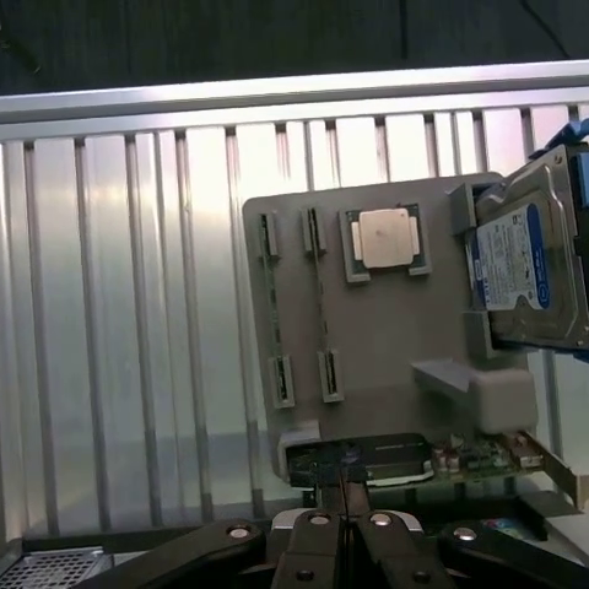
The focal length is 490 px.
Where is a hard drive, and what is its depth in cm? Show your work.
Location: (544, 242)
Edges: (539, 157), (554, 348)
Span in the image = √((554 - 539)² + (348 - 157)²) = 192 px
Real span ≈ 10.2 cm
Depth = focal length · real span / span in the image = 490 · 10.2 / 192 = 26.0 cm
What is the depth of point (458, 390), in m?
0.268
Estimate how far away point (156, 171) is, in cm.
38.2
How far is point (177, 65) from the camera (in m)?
1.243
